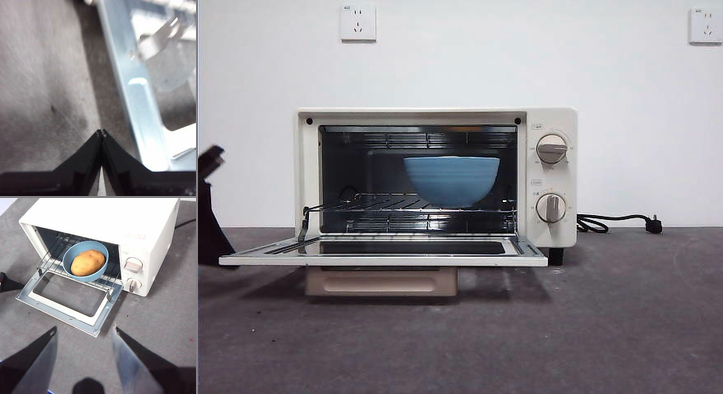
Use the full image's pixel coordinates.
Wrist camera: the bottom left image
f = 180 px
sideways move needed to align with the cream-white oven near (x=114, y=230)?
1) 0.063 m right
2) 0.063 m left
1
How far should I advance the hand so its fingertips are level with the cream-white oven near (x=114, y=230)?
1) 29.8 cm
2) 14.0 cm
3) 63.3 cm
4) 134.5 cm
1
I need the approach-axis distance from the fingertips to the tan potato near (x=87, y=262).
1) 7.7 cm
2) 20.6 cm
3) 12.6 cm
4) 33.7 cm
4
